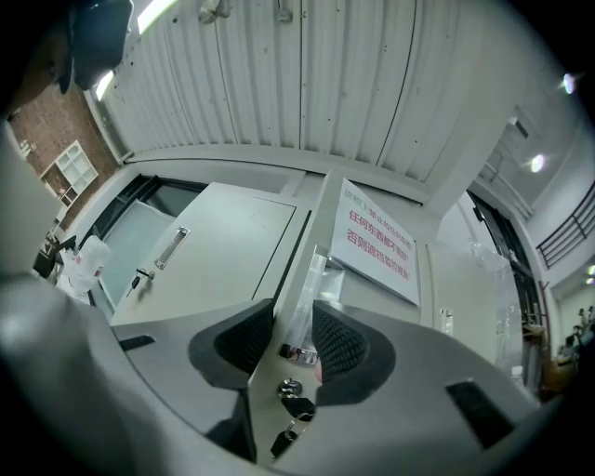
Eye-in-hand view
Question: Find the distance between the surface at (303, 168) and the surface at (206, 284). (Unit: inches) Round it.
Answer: 47 in.

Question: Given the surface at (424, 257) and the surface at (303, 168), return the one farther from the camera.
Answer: The surface at (303, 168).

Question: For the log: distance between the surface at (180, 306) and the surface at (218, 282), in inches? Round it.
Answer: 3 in.

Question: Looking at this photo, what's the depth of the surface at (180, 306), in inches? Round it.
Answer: 7 in.

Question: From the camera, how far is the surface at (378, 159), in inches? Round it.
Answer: 41 in.

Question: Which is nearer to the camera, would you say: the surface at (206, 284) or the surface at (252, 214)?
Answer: The surface at (206, 284).

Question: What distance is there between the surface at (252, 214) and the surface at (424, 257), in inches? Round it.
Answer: 16 in.

